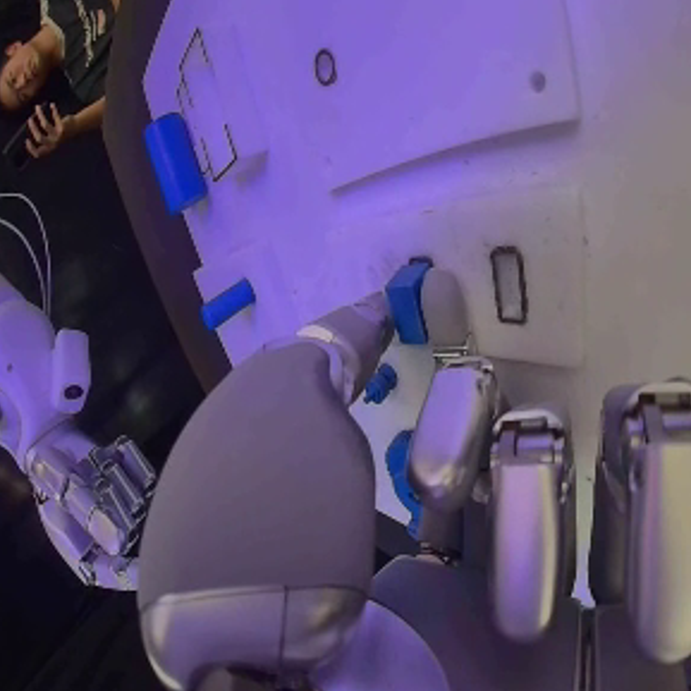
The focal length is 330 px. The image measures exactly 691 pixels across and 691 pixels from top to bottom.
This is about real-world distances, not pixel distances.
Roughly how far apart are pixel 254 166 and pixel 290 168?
0.117ft

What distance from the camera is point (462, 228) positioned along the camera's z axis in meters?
0.107

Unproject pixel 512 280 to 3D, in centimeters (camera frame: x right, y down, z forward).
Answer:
(5.7, -1.9, 10.1)

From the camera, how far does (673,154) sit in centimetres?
5.3

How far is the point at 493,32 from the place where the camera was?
0.235 ft

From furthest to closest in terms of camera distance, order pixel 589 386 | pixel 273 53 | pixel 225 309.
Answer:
pixel 225 309
pixel 273 53
pixel 589 386

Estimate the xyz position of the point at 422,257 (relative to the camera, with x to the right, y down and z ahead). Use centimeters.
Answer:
(3.0, -2.9, 12.5)

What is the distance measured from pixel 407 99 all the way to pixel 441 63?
0.016 meters

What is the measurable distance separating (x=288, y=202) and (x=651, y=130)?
17.0 centimetres

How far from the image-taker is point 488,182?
99 millimetres

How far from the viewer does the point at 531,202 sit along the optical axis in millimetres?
87

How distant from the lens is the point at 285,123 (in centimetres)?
15.4

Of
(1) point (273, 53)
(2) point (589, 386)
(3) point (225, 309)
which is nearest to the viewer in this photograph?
(2) point (589, 386)

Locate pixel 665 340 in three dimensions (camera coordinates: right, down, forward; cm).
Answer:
(10.5, -0.3, 7.2)

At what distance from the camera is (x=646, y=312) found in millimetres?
75

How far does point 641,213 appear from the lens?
0.066 metres

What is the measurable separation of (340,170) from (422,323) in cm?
6.5

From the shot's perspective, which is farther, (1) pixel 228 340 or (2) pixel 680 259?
(1) pixel 228 340

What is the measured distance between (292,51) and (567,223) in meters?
0.128

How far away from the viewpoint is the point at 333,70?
0.115m

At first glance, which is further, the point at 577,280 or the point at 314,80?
the point at 314,80

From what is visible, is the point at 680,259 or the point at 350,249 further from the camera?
the point at 350,249

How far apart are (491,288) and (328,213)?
8.9 centimetres
